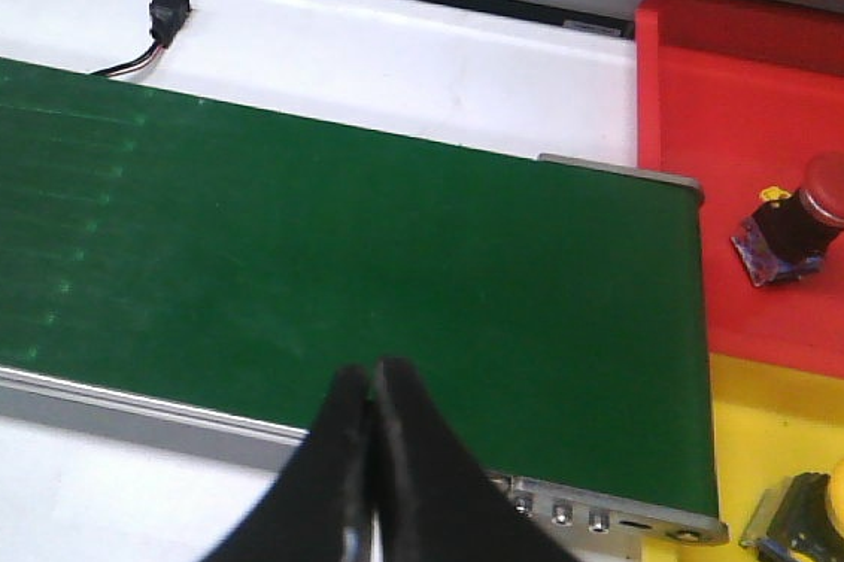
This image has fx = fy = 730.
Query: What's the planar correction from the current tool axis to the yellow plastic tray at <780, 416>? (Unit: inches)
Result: 7.7 in right, 5.7 in down
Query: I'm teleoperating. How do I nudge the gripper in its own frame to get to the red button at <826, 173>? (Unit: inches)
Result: 8.2 in right, 1.2 in down, 9.2 in forward
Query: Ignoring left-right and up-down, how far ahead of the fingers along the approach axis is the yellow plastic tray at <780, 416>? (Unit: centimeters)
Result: 20.6 cm
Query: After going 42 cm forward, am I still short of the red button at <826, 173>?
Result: Nope
